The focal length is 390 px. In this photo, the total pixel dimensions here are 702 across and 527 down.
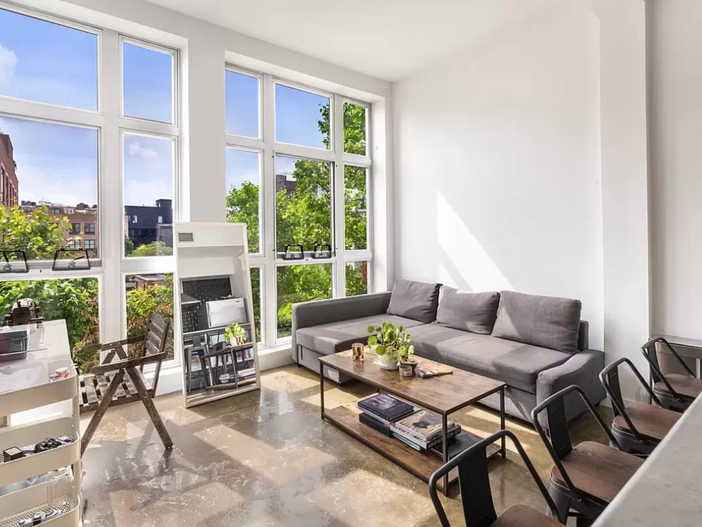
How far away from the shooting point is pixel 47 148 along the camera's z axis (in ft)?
10.5

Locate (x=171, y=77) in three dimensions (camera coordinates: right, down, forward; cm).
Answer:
(-185, -191, 392)

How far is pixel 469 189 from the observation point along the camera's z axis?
4.68 metres

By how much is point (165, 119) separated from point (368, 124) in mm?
2872

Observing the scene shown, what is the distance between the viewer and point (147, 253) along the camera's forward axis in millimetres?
3718

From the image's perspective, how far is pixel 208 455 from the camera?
264 cm

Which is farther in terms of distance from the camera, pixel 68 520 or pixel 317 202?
pixel 317 202

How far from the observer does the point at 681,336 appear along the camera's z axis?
3.37 m

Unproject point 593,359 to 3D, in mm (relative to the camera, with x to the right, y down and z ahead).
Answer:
(1978, 788, 3387)

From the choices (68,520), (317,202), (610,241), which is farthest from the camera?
(317,202)

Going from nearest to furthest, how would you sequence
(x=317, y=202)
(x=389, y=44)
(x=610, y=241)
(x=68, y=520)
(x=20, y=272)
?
(x=68, y=520) → (x=20, y=272) → (x=610, y=241) → (x=389, y=44) → (x=317, y=202)

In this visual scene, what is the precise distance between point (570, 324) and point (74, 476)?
12.0ft

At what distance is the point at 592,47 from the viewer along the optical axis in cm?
371

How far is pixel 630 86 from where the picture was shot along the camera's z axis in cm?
340

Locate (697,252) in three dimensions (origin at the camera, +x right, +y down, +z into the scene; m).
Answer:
(2.69, -0.09, 3.27)

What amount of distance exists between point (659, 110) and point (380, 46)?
2694 mm

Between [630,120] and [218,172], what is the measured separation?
3.70 m

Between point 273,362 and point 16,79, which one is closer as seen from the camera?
point 16,79

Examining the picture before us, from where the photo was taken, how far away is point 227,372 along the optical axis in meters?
3.67

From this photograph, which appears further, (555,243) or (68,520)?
(555,243)

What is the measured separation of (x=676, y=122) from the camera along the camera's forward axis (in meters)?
3.33

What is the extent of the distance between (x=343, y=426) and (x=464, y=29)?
4009 mm

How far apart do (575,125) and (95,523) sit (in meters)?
4.71
